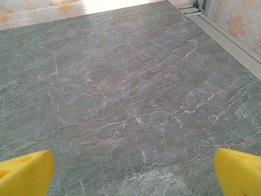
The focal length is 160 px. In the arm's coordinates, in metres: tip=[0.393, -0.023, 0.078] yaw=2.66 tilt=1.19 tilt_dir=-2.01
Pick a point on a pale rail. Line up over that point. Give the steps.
Pale rail: pixel (229, 41)
Going straight down, the gripper lands at: (139, 184)
Error right in the image ≈ 0.181 m
Error up in the image ≈ 0.249 m
Image right, in the arm's axes = (cos(yaw), sin(yaw)) = (cos(2.66), sin(2.66)) = (-0.886, 0.463)
Image up, in the arm's axes = (-sin(yaw), cos(yaw)) = (-0.463, -0.886)
Move = error right × image right + error up × image up = 0.181 × (-0.886, 0.463) + 0.249 × (-0.463, -0.886) = (-0.276, -0.137) m
Goal = tip + move = (0.393, -0.023) + (-0.276, -0.137) = (0.117, -0.160) m
Distance to move = √((-0.276)² + (-0.137)²) = 0.308 m
Lined up before moving (within 0.02 m)? 0.308 ≥ 0.02, so no
